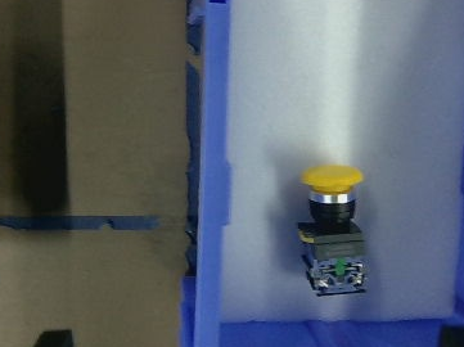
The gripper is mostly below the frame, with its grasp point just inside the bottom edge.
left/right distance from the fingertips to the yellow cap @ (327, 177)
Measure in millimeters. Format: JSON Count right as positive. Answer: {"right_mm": 60}
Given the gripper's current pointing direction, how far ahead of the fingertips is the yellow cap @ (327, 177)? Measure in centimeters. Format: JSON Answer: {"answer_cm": 20.6}
